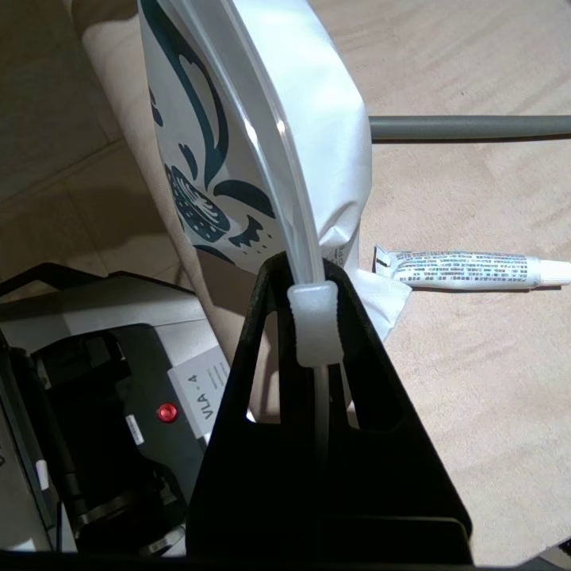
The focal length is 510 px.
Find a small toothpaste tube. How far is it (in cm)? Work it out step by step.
Pixel: (469, 270)
Edge pixels: (472, 291), (474, 252)
Size in the image = sqrt((474 - 472)^2 + (291 - 252)^2) = 39 px
Real size: about 1.5 cm
Depth = focal length * real size / size in the image = 510 * 1.5 / 39 = 19.6 cm
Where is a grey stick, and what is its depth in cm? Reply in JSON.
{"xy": [539, 124], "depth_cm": 21.3}
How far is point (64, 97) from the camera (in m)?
1.236
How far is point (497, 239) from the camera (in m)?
0.208
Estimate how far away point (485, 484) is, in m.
0.183
